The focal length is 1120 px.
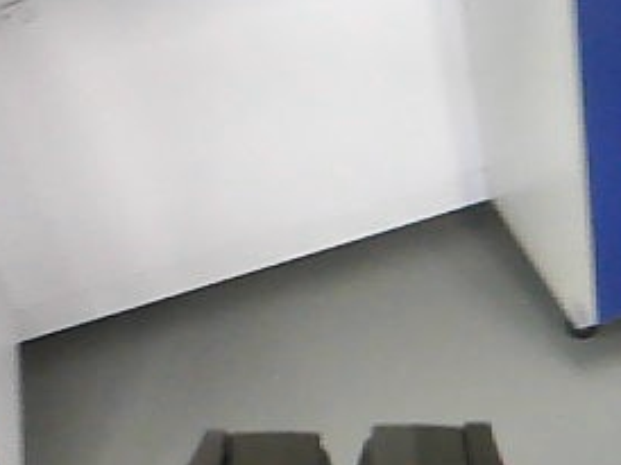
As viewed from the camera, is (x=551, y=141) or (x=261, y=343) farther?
(x=261, y=343)

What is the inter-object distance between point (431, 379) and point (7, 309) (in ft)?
1.759

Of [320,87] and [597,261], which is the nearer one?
[597,261]

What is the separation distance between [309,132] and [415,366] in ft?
1.047

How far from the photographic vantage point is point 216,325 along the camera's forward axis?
145.8 cm

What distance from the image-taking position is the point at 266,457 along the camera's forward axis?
0.110 m

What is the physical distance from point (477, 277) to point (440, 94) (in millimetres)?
239

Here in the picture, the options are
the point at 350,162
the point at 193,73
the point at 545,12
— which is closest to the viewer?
the point at 545,12

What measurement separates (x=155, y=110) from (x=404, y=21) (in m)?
0.316

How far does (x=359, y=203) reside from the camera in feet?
4.857

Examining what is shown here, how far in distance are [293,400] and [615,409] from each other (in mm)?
369

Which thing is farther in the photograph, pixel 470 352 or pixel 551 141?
pixel 470 352

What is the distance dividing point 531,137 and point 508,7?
152 millimetres

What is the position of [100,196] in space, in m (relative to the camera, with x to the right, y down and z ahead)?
(-0.257, -0.044, 1.384)

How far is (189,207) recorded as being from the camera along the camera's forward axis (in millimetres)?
1424

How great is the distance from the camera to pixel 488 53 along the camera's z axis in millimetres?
1285

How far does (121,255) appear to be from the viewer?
1442 millimetres

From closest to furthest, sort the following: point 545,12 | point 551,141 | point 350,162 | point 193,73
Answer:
point 545,12
point 551,141
point 193,73
point 350,162

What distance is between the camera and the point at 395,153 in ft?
4.755

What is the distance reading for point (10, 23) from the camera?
1233mm

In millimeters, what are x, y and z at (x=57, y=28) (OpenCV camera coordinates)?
(-279, -225, 1248)

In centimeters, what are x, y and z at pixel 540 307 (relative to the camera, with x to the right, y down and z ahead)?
(28.1, 9.2, 136.5)

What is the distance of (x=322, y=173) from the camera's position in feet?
4.727
